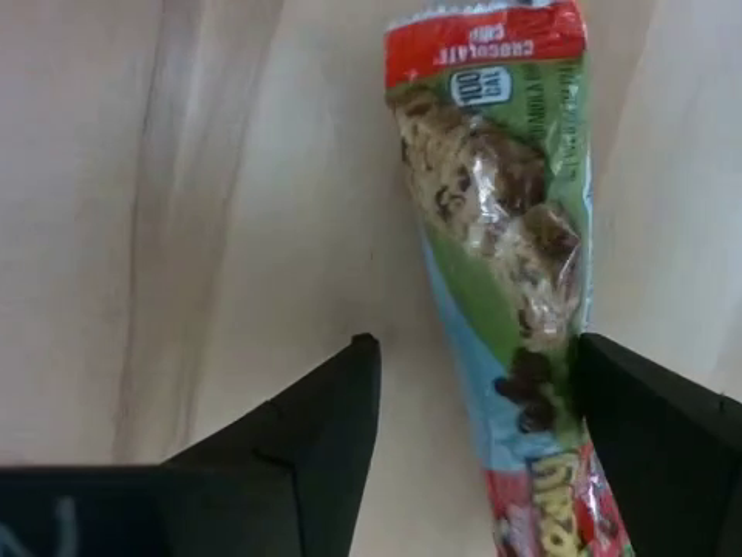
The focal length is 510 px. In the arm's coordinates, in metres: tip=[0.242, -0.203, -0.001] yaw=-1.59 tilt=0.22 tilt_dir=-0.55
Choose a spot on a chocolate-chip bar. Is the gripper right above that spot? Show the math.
Chocolate-chip bar: at (495, 232)
Spot straight below the gripper: (490, 361)
Offset right in the image ≈ -0.003 m
Offset up in the image ≈ 0.029 m
Image right, in the arm's axes = (cos(yaw), sin(yaw)) = (cos(-1.59), sin(-1.59)) = (-0.019, -1.000)
Image up, in the arm's axes = (-sin(yaw), cos(yaw)) = (1.000, -0.019)
Move = offset right × image right + offset up × image up = -0.003 × (-0.019, -1.000) + 0.029 × (1.000, -0.019) = (0.029, 0.002) m
Goal = tip + move = (0.242, -0.203) + (0.029, 0.002) = (0.271, -0.201) m
Distance to move = √(0.029² + 0.002²) = 0.029 m
Lined up (within 0.02 m)? 0.029 ≥ 0.02, so no
